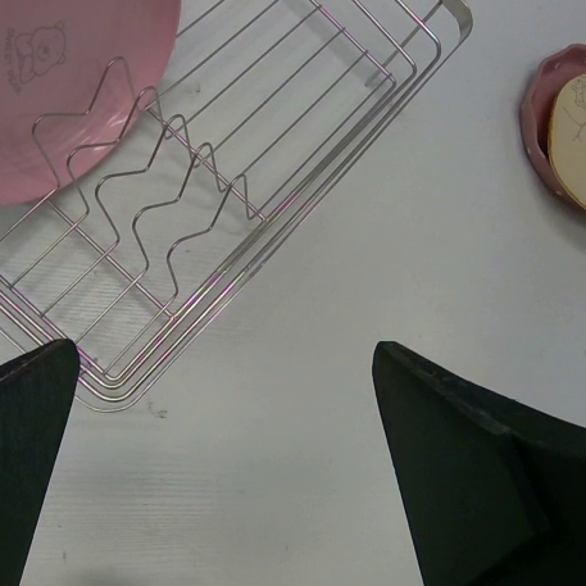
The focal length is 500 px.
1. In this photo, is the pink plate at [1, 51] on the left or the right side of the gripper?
left
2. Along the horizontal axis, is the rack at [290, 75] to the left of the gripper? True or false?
false
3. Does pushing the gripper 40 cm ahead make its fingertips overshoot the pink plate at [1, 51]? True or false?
true
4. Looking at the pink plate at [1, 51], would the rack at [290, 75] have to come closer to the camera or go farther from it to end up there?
closer
